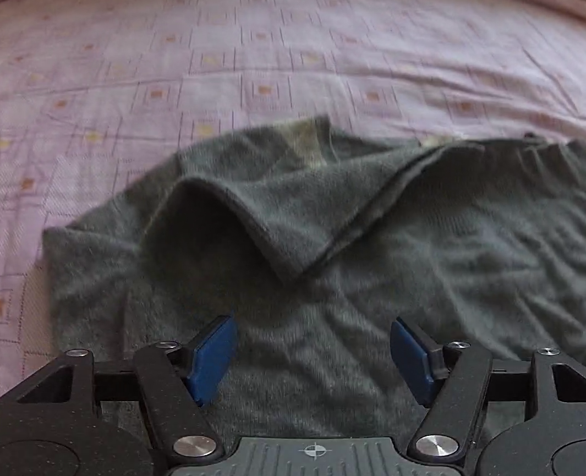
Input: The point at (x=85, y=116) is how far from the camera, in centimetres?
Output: 27.2cm
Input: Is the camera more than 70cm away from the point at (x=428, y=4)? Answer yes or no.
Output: no
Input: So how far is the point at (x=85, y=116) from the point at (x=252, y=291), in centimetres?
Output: 19.5cm
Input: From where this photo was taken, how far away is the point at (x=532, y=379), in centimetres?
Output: 7.9cm
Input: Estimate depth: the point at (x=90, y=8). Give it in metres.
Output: 0.376m
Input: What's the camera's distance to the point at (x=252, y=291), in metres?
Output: 0.198m
